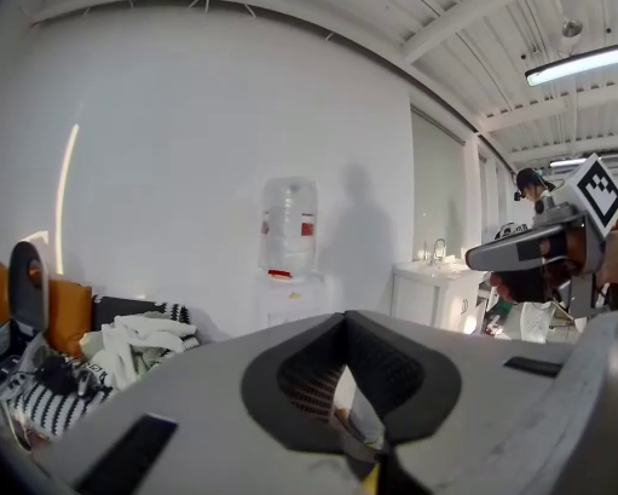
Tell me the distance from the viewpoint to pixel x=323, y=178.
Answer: ~1.085 metres.
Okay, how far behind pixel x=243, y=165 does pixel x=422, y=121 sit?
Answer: ~0.664 metres.
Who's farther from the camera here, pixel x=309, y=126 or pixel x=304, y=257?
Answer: Pixel x=309, y=126.
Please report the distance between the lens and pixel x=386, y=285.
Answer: ~1.380 metres.
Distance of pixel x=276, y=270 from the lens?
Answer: ~0.815 metres.
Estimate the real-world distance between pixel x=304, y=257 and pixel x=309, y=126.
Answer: ~0.829 metres.
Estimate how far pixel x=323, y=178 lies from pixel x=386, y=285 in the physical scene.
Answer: ~0.959 metres.
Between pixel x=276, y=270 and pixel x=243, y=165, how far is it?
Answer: ~0.595 metres.
